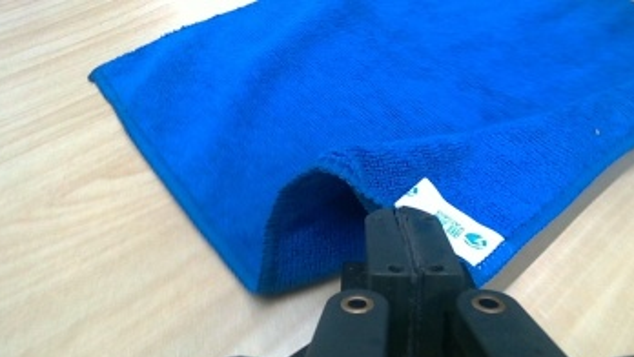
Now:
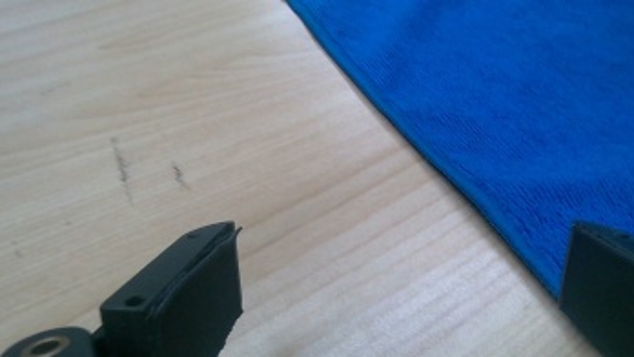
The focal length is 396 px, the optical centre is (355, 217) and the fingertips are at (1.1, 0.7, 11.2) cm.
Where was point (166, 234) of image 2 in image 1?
out of view
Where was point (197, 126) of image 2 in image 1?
[21, 304]
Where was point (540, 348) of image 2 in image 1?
out of view
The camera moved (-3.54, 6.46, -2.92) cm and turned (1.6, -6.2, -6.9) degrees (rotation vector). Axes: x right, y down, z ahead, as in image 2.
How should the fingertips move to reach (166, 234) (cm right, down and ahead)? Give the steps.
Same point in image 1: out of view, so can't triangulate
Depth ≈ 15.1 cm
Right of the camera = (x − centre x) × depth / focal length = (166 − 355) × 15.1 / 396 = -7.2 cm
Down from the camera = (y − centre y) × depth / focal length = (234 − 217) × 15.1 / 396 = 0.6 cm
Offset = (right, down, depth) − fingertips = (-7.2, 0.6, 15.1) − (1.1, 0.7, 11.2) = (-8.3, -0.1, 3.9) cm
Would the fingertips close on that exact spot? no
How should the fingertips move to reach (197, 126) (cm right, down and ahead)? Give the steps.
Same point in image 1: (21, 304)
Lens distortion: small
Without the rotation = (21, 304) rotated by (-1.6, 6.2, 6.9) degrees = (79, 273)
Parallax in y = 273 − 126 = 147 px
Pixels from centre = 273 − 217 = 56 px
Depth = (focal length × move down − pixels from centre × move ahead) / parallax = (396 × 6.46 − 56 × (-2.92)) / 147 = (2558.16 − (-163.52)) / 147 = 2721.68 / 147 = 18.5 cm
Right of the camera = (x − centre x) × depth / focal length = (197 − 355) × 18.5 / 396 = -7.4 cm
Down from the camera = (y − centre y) × depth / focal length = (126 − 217) × 18.5 / 396 = -4.3 cm
Offset = (right, down, depth) − fingertips = (-7.4, -4.3, 18.5) − (1.1, 0.7, 11.2) = (-8.5, -5.0, 7.3) cm
Would the fingertips close on that exact spot? no
